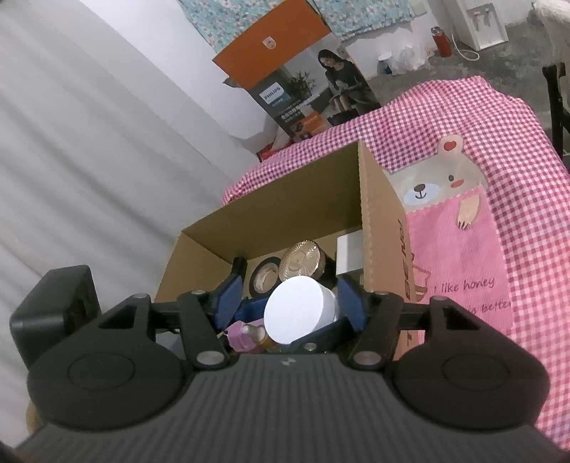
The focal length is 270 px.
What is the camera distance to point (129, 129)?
46.72 inches

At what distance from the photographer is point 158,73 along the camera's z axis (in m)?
1.14

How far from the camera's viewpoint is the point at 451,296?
19.7 centimetres

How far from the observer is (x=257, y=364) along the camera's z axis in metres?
0.06

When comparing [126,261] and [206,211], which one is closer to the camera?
[126,261]

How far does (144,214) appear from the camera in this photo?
1229mm

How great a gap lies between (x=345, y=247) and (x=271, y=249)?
0.15 metres

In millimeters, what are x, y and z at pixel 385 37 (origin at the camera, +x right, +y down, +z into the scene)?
(594, -1115, 1282)

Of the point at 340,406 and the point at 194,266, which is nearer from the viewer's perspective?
the point at 340,406

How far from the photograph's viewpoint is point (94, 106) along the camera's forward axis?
3.347ft

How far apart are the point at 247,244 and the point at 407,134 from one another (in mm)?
284

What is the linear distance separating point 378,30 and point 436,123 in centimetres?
143.0

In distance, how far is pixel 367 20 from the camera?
47.98 inches

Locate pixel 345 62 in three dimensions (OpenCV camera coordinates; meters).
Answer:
(0.225, -0.625, 0.914)

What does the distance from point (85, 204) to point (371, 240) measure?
131.9 centimetres

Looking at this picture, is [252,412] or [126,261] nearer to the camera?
[252,412]

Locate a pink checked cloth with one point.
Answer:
[481,142]

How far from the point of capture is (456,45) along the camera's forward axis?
1100 millimetres

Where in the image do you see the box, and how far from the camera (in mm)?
[285,199], 304 mm
